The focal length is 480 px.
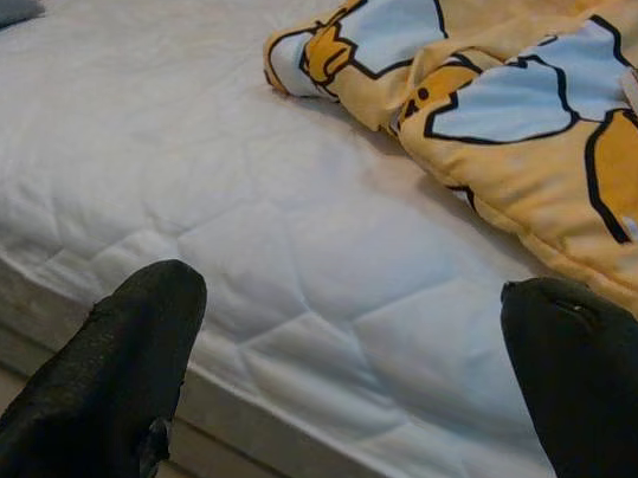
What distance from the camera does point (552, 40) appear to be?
0.387 meters

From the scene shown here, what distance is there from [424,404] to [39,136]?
0.513 m

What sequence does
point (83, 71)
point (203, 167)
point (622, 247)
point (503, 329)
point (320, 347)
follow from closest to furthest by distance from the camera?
1. point (503, 329)
2. point (622, 247)
3. point (320, 347)
4. point (203, 167)
5. point (83, 71)

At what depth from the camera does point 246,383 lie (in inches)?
14.25

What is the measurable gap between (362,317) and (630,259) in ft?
0.518

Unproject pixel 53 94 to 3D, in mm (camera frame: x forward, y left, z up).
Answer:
(633, 350, 192)

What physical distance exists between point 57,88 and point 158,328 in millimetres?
692

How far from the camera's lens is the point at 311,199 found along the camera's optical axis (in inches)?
15.20

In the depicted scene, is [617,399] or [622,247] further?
[622,247]

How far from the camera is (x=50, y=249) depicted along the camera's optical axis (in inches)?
17.71

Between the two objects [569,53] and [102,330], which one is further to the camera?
[569,53]

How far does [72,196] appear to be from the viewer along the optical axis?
0.466m

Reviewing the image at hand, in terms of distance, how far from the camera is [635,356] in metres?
0.067

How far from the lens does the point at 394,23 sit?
0.442 m

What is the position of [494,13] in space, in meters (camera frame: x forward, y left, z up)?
(0.476, -0.172, 0.221)

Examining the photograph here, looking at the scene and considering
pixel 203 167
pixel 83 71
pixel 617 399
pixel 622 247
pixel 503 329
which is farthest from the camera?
pixel 83 71

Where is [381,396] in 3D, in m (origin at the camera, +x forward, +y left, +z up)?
(0.312, -0.041, -0.104)

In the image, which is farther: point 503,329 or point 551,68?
point 551,68

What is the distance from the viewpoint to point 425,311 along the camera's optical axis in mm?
312

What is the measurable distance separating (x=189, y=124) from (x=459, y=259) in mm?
321

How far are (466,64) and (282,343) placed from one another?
0.847 ft

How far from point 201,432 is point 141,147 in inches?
11.48

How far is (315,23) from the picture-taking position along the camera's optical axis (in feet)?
1.519
